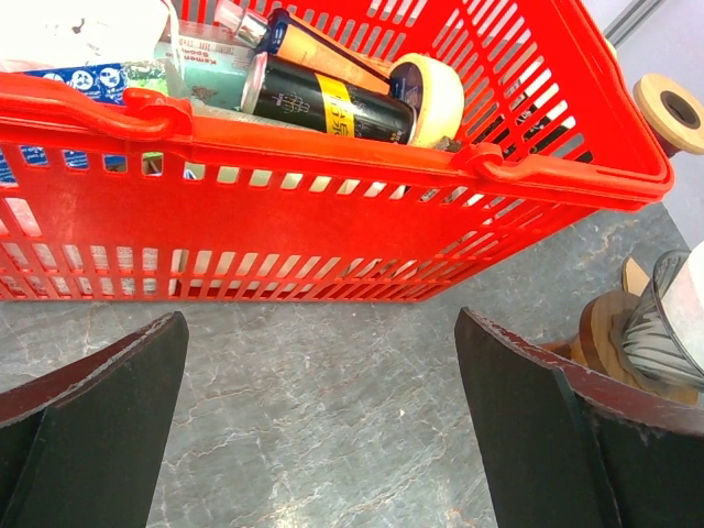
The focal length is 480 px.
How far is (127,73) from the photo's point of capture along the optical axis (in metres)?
0.301

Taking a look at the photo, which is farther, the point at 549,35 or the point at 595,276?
the point at 595,276

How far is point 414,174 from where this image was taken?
22.0 cm

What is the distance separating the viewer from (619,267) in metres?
0.640

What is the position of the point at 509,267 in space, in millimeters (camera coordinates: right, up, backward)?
(181, -5, -557)

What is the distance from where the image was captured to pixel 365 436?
0.392 meters

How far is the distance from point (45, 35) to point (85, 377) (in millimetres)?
348

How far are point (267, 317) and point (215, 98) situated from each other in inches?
8.10

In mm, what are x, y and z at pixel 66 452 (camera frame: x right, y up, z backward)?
(-48, -32, -76)

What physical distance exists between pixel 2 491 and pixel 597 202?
0.970 ft

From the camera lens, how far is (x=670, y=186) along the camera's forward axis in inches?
11.15

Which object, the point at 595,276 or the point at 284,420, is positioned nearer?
the point at 284,420

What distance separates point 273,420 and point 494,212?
0.740 ft

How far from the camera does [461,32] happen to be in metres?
0.460

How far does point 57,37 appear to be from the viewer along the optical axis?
0.330 meters

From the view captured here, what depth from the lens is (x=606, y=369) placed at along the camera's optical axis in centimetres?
33.7

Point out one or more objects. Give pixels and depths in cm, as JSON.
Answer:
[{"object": "dripper", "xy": [673, 336], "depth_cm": 29.3}]

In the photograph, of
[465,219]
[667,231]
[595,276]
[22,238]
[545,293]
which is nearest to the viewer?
[22,238]
